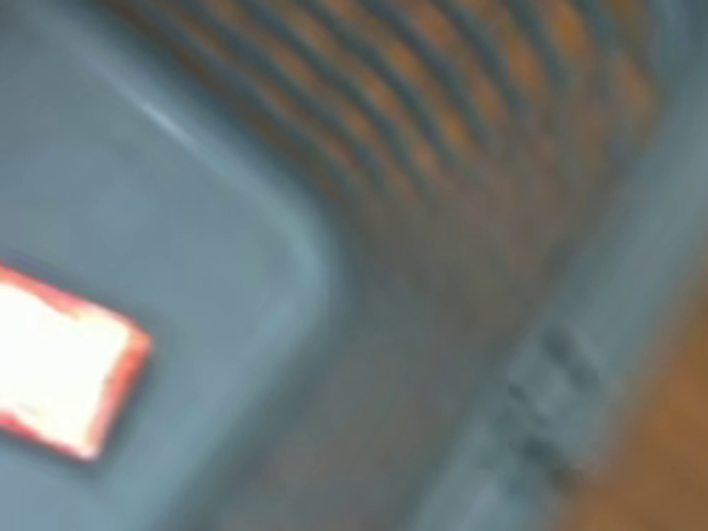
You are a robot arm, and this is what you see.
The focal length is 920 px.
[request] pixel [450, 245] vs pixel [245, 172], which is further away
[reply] pixel [245, 172]
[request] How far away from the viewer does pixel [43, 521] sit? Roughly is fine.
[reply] 0.36 m
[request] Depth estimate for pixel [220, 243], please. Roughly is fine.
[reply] 0.41 m
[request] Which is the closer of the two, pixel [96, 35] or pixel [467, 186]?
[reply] pixel [467, 186]
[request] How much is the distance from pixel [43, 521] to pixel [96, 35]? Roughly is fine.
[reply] 0.20 m
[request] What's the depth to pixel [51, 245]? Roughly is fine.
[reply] 0.40 m
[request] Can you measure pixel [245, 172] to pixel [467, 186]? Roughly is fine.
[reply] 0.13 m
